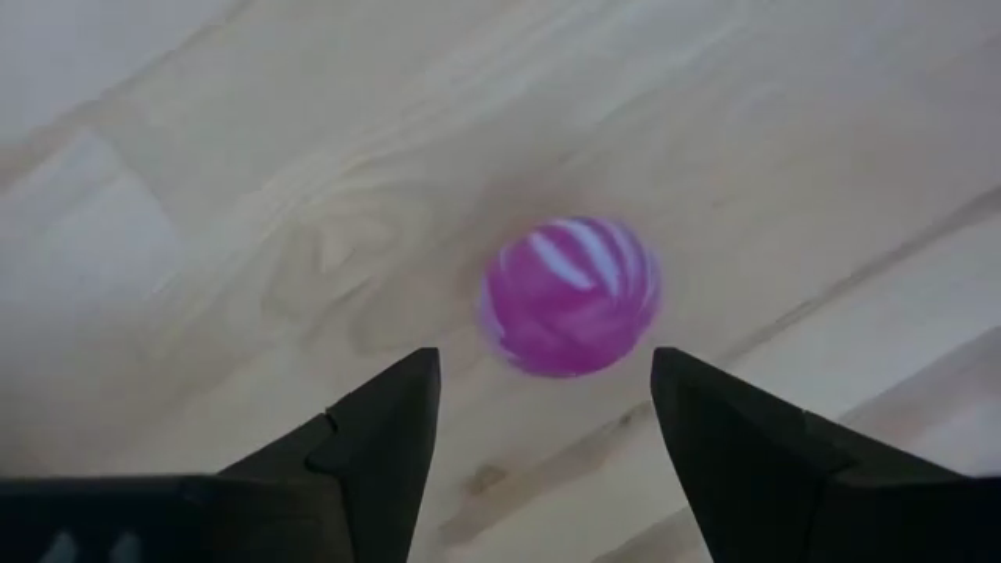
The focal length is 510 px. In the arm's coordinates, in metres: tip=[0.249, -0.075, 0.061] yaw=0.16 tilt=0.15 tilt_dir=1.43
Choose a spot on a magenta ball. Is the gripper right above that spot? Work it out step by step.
Magenta ball: pixel (570, 294)
Where the gripper would land: (538, 337)
Gap right in the image: about 0.008 m
Gap up in the image: about 0.012 m
Image right, in the arm's axes = (cos(yaw), sin(yaw)) = (cos(0.16), sin(0.16)) = (0.987, 0.159)
Image up, in the arm's axes = (-sin(yaw), cos(yaw)) = (-0.159, 0.987)
Move = gap right * image right + gap up * image up = 0.008 * (0.987, 0.159) + 0.012 * (-0.159, 0.987) = (0.006, 0.013) m
New position = tip + move = (0.249, -0.075) + (0.006, 0.013) = (0.255, -0.062) m
Distance to move = sqrt(0.006^2 + 0.013^2) = 0.014 m
Lined up (within 0.02 m)? 0.014 < 0.02, so yes
